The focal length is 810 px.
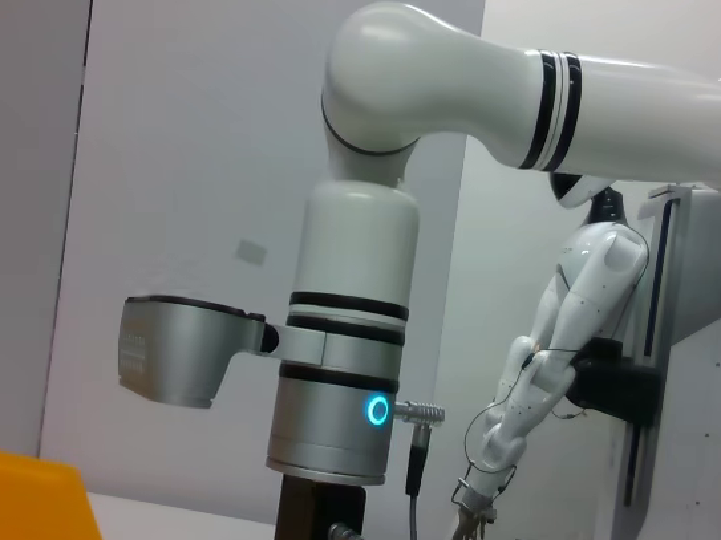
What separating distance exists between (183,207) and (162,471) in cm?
27.3

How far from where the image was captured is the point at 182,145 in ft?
2.721

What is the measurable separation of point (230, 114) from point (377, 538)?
452 mm

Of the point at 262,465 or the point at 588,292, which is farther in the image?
the point at 588,292

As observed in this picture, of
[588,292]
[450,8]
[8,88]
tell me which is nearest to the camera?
[8,88]

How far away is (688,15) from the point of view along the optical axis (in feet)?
9.128

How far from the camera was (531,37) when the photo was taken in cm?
282.7

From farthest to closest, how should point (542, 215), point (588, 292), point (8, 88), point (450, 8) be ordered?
point (542, 215)
point (588, 292)
point (450, 8)
point (8, 88)

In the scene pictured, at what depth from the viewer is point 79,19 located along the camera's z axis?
818 millimetres

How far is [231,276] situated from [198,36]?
24.8 centimetres

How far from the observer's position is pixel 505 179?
2.688 meters

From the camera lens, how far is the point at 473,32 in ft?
2.666

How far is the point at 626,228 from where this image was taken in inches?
77.05

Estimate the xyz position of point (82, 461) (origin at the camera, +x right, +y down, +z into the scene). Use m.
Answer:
(-0.287, 0.199, 0.831)

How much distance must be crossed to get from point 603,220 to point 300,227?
1401mm

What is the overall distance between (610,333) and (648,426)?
0.830 feet

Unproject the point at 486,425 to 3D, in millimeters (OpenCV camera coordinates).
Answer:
(323, 399, 2092)

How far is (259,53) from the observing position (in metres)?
0.824

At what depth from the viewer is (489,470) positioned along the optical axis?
2.007 meters

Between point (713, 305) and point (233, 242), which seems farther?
point (713, 305)

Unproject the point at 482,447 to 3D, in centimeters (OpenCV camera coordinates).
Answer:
(30.3, 44.3, 202.5)

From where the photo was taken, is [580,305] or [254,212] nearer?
[254,212]

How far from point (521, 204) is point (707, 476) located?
1.032 metres
